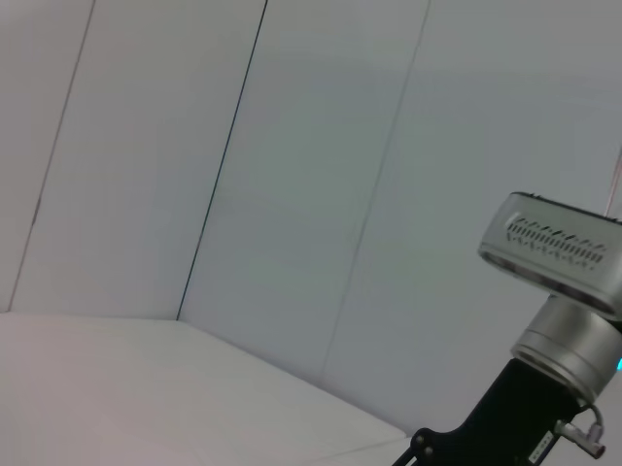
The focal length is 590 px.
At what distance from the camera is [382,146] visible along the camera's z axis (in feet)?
3.575

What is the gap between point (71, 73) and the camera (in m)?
0.968

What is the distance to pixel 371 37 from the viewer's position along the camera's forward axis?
3.743 ft

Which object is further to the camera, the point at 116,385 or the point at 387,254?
the point at 387,254

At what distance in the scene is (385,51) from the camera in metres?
1.120

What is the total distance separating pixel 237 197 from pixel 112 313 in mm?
341

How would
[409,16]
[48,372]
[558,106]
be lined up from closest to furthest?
[48,372], [558,106], [409,16]

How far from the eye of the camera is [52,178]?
982mm

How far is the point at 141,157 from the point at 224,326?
379 millimetres

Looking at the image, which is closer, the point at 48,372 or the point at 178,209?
the point at 48,372

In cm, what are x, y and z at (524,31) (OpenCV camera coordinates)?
(36.0, -33.8, 98.0)

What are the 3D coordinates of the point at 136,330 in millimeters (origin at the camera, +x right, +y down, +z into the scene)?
(-312, 174, 1106)

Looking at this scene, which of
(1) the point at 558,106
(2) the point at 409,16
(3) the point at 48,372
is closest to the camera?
(3) the point at 48,372

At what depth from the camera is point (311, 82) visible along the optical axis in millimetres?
1199

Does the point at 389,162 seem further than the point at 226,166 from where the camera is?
No

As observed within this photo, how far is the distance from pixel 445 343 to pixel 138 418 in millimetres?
501

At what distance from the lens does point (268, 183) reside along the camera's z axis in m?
1.215

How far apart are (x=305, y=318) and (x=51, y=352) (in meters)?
0.451

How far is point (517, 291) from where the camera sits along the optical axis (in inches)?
36.13

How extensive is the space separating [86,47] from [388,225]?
0.590 m

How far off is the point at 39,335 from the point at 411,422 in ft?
1.979

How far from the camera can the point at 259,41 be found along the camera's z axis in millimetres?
1288

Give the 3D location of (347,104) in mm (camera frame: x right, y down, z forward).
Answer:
(83, -257, 1145)
